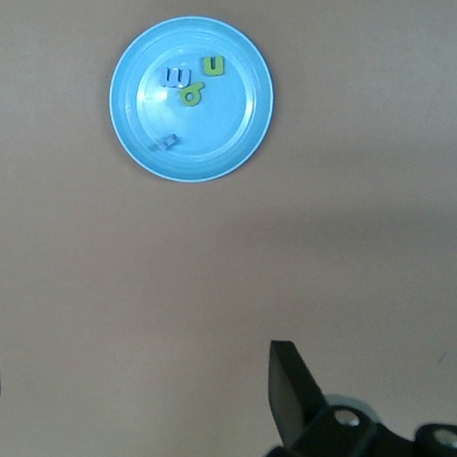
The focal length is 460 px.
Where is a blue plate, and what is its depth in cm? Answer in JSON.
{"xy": [237, 135], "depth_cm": 57.5}
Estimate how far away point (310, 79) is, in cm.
56.8
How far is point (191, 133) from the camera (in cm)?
58.4
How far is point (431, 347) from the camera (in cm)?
61.5
